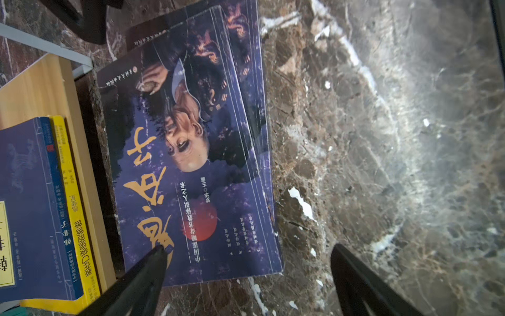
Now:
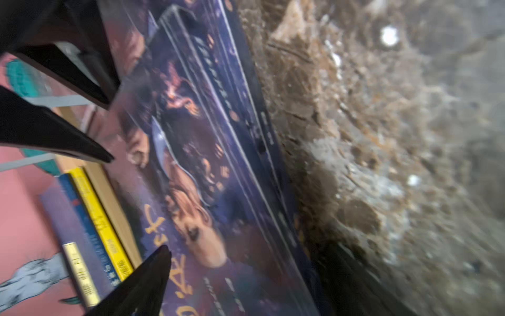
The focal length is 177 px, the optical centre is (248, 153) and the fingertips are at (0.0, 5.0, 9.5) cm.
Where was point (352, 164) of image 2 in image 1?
[306, 139]
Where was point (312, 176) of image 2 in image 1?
[285, 145]
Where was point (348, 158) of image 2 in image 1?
[305, 136]
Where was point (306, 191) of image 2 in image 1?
[280, 155]
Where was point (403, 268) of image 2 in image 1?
[322, 197]
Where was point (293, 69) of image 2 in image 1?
[286, 87]
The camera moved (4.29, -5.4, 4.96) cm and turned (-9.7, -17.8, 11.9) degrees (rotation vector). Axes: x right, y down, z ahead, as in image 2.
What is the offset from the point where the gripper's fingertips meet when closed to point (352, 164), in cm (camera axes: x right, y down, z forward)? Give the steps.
In image 1: (306, 139)
Lens distortion: small
Corrected for the turn = (306, 139) rotated by (9.7, 17.8, -11.9) degrees = (371, 82)
Shift in y = 82 − 164 = -82 px
Pixels from centre = 82 − 153 = -71 px
Depth = (focal length × move down − pixels from centre × move ahead) ÷ shift = (177 × (-5.4) − (-71) × 4.96) ÷ (-82) = (-955.8 − (-352.16)) ÷ (-82) = -603.64 ÷ (-82) = 7.4 cm
Right of the camera = (x − centre x) × depth ÷ focal length = (352 − 248) × 7.4 ÷ 177 = 4.3 cm
Down from the camera = (y − centre y) × depth ÷ focal length = (164 − 153) × 7.4 ÷ 177 = 0.5 cm
Offset = (right, down, depth) − fingertips = (4.3, 0.5, 7.4) − (0.0, 5.0, 9.5) = (4.3, -4.5, -2.1) cm
Between the fingers? no
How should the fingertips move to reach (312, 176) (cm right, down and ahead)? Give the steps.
In image 1: (285, 145)
Lens distortion: small
Corrected for the turn = (285, 145) rotated by (9.7, 17.8, -11.9) degrees = (344, 96)
Shift in y = 96 − 176 = -80 px
Pixels from centre = 96 − 153 = -57 px
Depth = (focal length × move down − pixels from centre × move ahead) ÷ shift = (177 × (-5.4) − (-57) × 4.96) ÷ (-80) = (-955.8 − (-282.72)) ÷ (-80) = -673.08 ÷ (-80) = 8.4 cm
Right of the camera = (x − centre x) × depth ÷ focal length = (312 − 248) × 8.4 ÷ 177 = 3.0 cm
Down from the camera = (y − centre y) × depth ÷ focal length = (176 − 153) × 8.4 ÷ 177 = 1.1 cm
Offset = (right, down, depth) − fingertips = (3.0, 1.1, 8.4) − (0.0, 5.0, 9.5) = (3.0, -3.9, -1.1) cm
Between the fingers? no
